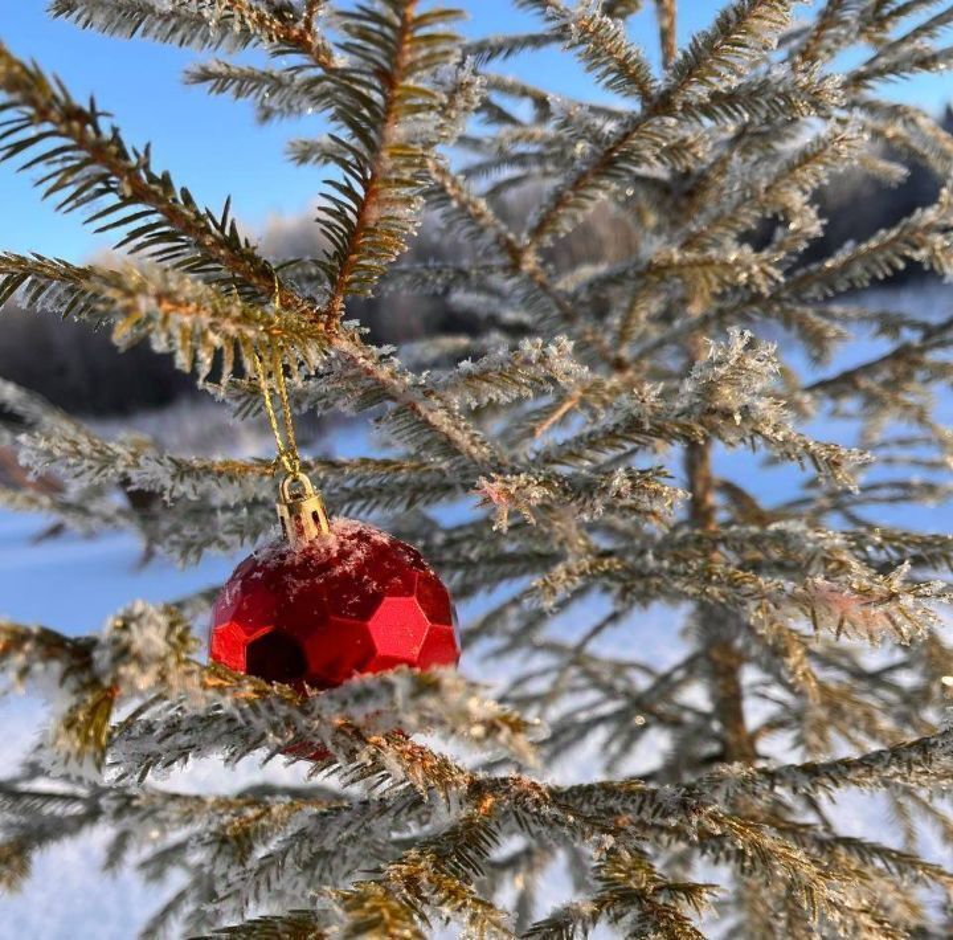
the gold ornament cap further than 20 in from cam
No

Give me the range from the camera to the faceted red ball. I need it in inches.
~9.9 in

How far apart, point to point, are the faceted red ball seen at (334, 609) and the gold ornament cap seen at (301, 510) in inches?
~1.1 in

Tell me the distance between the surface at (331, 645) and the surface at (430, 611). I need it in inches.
~1.1 in

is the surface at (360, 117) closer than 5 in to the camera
No

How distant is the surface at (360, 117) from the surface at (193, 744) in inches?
~5.5 in

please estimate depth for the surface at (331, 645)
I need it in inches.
~9.8 in

